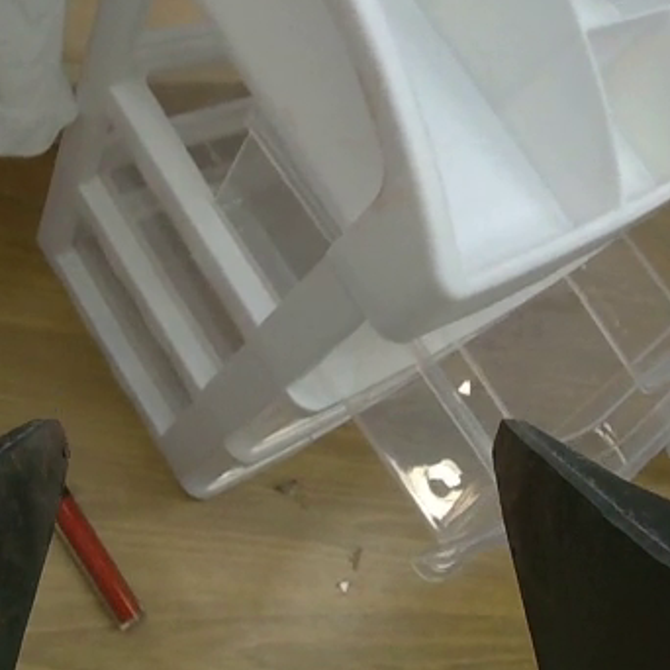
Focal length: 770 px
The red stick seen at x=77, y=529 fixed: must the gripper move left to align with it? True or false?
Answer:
true
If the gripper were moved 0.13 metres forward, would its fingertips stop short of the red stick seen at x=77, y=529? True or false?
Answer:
false
